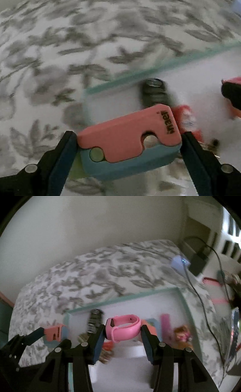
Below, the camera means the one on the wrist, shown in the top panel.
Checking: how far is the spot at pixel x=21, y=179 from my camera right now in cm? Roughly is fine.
7
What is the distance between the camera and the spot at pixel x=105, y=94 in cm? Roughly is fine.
22
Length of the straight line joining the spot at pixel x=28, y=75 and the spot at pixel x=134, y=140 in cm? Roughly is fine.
21
